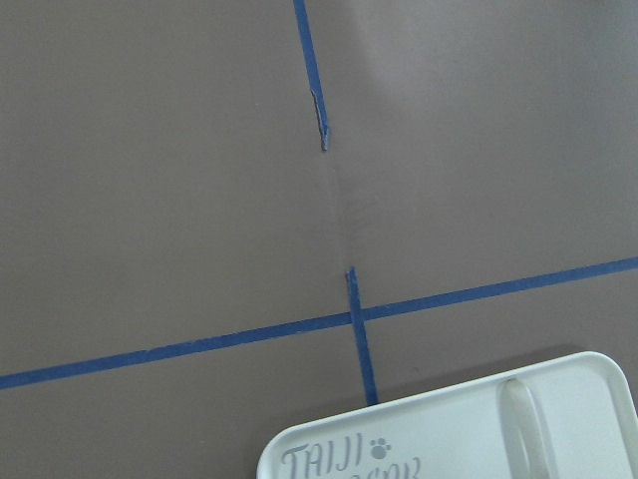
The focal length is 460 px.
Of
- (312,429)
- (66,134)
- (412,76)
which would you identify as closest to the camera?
(312,429)

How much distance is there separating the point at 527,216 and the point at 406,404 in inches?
7.79

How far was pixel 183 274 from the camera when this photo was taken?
1.225 ft

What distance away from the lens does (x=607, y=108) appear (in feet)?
1.452

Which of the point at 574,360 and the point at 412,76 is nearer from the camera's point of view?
the point at 574,360

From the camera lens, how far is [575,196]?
0.424 meters

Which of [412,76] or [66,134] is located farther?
[412,76]

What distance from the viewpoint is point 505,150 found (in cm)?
42.4

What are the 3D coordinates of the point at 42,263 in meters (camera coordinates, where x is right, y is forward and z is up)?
(-0.217, 0.363, -0.017)

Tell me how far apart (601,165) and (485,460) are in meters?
0.285

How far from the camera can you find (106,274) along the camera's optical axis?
0.367 m

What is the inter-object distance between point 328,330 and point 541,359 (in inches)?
7.28

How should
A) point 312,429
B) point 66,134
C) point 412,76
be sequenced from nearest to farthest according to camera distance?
1. point 312,429
2. point 66,134
3. point 412,76

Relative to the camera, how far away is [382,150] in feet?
1.346

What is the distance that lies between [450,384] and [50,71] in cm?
42.5

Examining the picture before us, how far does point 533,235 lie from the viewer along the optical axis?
413 mm

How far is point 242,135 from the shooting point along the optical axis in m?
0.398

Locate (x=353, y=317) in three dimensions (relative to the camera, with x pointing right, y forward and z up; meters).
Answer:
(0.028, 0.383, -0.062)

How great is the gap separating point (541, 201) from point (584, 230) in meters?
0.047

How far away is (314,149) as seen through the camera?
40.4 cm

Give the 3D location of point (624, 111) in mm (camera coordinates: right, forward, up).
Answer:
(294, 444, 126)

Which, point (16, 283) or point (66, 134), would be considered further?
point (66, 134)

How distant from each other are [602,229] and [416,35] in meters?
0.247
